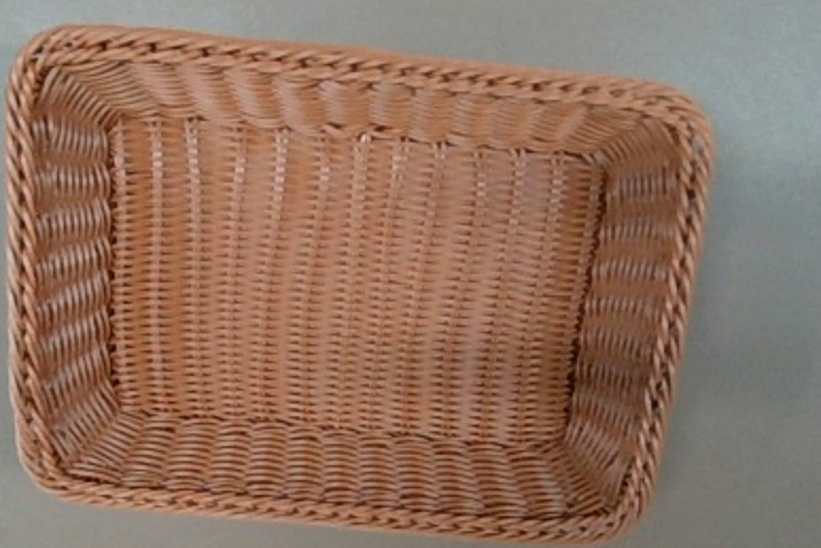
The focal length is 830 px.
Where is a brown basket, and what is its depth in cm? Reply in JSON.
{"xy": [359, 287], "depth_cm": 47.3}
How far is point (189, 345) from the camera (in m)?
0.48
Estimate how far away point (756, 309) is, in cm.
48.6
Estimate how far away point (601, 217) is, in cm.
46.3
